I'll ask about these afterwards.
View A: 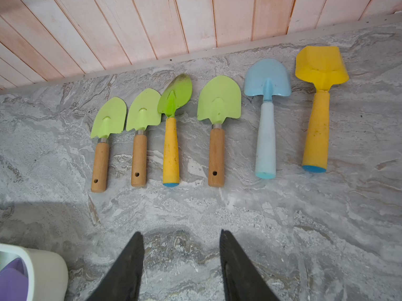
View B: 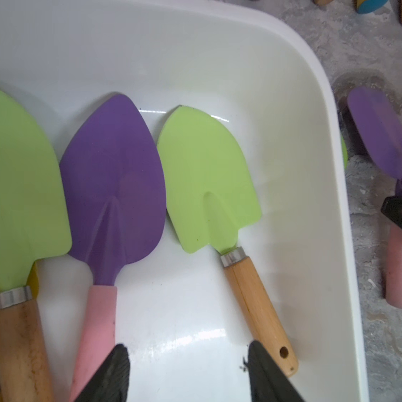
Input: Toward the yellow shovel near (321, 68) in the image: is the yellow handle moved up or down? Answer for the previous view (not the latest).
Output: up
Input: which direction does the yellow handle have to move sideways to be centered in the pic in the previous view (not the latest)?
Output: left
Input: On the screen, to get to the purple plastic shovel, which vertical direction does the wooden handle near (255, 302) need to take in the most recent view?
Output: up
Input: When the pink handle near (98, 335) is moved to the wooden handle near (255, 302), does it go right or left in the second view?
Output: right
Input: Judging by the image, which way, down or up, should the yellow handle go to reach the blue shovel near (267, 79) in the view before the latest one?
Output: up
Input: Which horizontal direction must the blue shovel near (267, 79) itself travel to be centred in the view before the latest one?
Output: left
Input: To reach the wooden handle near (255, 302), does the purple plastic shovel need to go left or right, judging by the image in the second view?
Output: right
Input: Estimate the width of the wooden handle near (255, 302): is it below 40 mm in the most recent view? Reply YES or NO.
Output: YES.
